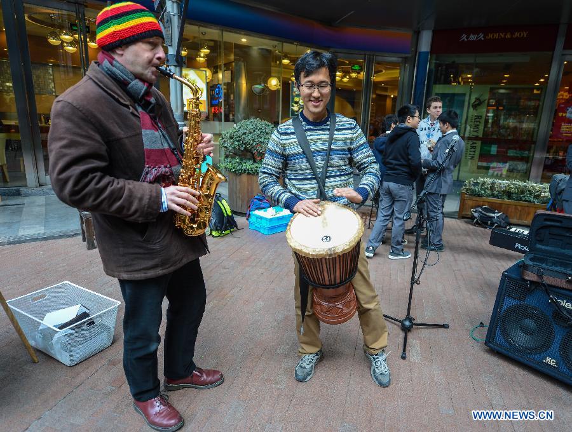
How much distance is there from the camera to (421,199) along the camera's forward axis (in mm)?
3445

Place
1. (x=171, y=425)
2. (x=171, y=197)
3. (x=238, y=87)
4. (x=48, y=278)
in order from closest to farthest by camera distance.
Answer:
(x=171, y=197), (x=171, y=425), (x=48, y=278), (x=238, y=87)

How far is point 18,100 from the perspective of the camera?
25.2 feet

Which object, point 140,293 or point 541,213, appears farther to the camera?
point 541,213

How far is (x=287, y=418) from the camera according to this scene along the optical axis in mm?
2326

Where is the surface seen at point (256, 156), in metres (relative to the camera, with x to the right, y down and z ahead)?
(-0.56, -1.13, 6.83)

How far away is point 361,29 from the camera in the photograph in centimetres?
1115

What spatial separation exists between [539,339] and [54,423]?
340 centimetres

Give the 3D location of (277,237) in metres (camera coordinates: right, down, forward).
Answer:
(-0.14, 0.36, 5.92)

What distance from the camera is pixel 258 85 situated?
11.2 m

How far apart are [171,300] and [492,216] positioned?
6.40 m

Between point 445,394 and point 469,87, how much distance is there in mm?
11182

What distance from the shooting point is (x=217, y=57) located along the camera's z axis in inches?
396

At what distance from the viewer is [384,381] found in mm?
2619

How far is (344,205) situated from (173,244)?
110 cm

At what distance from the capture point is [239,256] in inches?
198

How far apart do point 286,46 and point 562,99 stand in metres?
8.15

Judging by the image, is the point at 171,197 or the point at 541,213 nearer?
the point at 171,197

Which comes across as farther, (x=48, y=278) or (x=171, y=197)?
(x=48, y=278)

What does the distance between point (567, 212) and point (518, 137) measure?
27.0ft

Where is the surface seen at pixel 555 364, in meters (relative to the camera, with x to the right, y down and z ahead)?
(1.98, 1.10, 2.63)

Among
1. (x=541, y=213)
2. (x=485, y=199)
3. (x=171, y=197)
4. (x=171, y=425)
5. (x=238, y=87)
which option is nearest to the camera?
(x=171, y=197)

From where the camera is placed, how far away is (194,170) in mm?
2143
